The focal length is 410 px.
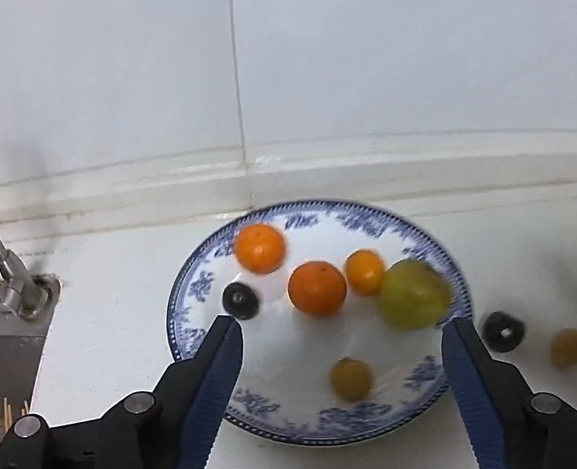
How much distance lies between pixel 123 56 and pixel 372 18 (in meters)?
0.203

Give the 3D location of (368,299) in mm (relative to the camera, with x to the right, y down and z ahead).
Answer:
(59, 48, 297)

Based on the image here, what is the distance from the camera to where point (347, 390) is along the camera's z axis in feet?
0.756

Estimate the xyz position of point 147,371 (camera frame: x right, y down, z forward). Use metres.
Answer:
(-0.101, 0.096, 0.264)

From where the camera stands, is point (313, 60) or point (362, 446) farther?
point (313, 60)

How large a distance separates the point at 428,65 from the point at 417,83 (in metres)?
0.019

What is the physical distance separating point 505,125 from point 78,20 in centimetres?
41.0

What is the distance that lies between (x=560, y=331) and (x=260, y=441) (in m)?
0.233

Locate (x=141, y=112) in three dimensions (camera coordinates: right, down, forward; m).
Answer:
(-0.129, -0.102, 0.325)

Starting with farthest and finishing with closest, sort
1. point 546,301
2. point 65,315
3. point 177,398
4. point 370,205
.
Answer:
point 370,205 → point 65,315 → point 546,301 → point 177,398

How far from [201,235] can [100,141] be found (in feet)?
0.422

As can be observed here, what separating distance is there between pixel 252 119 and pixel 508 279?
25.7 cm

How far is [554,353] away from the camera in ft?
0.768

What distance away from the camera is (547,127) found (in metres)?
0.367

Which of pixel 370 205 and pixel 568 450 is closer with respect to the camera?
pixel 568 450

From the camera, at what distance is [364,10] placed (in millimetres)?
284

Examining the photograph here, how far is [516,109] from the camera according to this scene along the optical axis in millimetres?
352

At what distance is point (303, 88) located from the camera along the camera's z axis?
0.326 metres

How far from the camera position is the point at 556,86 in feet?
1.096

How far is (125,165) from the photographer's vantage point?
14.03 inches

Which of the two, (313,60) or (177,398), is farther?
(313,60)

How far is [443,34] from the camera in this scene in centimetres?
29.9

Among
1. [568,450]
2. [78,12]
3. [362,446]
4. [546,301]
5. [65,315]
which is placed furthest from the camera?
[65,315]
